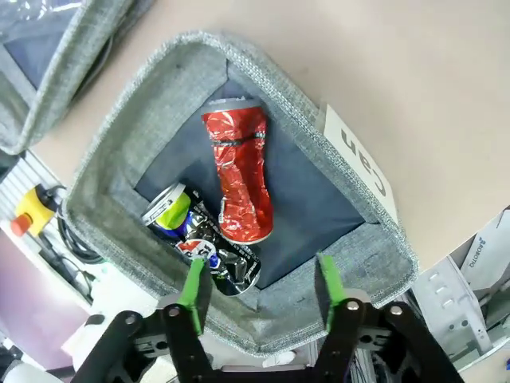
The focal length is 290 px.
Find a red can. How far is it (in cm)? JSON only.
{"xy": [240, 172], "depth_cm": 24.1}
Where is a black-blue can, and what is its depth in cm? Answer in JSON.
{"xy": [203, 243], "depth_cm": 27.0}
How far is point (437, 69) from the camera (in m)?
0.22
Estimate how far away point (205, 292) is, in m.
0.12
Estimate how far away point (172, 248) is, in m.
0.32
